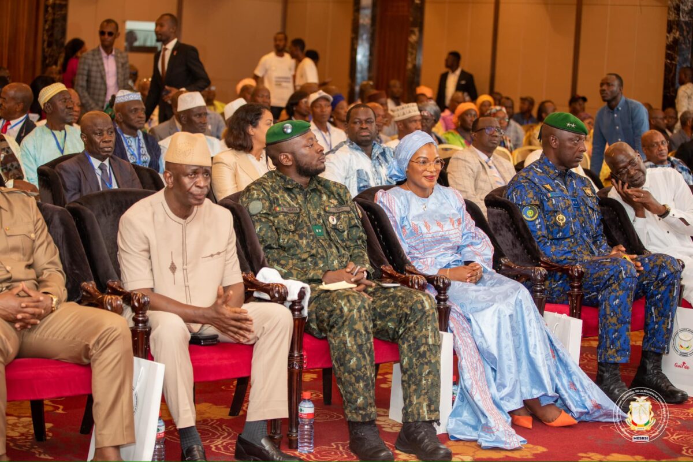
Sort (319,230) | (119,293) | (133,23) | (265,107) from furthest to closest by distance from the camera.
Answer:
(133,23), (265,107), (319,230), (119,293)

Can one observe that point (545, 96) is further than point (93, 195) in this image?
Yes

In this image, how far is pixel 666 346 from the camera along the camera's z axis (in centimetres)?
479

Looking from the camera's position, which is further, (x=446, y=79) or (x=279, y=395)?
(x=446, y=79)

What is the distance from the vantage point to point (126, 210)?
3689 mm

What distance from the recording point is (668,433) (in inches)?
163

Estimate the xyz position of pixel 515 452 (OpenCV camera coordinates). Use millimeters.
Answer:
(727, 949, 3789)

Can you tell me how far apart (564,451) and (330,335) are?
114cm

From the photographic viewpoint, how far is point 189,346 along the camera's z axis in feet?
11.4

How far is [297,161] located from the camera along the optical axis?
13.6 feet

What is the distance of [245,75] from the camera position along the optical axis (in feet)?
46.6

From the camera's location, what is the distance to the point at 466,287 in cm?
425

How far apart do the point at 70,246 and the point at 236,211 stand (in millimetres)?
750

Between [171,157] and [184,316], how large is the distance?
2.13 feet

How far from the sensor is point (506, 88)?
14211 mm

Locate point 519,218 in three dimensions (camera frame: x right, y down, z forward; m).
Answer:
(0.93, -0.07, 4.75)

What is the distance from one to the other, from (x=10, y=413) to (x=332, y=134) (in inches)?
173

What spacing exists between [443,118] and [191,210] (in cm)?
823

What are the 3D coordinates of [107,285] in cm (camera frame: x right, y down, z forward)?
(-94, 21, 346)

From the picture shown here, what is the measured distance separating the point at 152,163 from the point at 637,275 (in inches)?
125

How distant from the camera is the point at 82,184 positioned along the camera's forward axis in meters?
4.74

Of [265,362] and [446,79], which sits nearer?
[265,362]

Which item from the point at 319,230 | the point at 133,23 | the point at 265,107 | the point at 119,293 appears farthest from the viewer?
the point at 133,23
